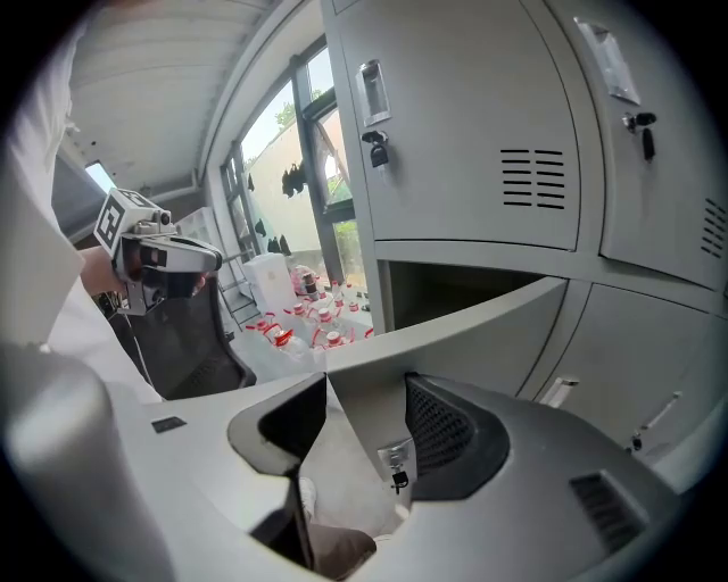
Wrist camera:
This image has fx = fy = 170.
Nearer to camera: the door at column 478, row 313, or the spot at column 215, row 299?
The door at column 478, row 313

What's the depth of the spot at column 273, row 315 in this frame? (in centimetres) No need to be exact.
About 108 centimeters

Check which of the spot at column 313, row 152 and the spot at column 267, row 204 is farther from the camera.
The spot at column 267, row 204

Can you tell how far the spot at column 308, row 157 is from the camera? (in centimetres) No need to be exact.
About 107 centimeters

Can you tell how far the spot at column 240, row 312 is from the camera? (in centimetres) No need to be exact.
About 222 centimeters

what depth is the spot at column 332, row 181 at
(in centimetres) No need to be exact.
About 116 centimeters

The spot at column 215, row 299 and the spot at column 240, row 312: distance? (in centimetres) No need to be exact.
About 211 centimeters

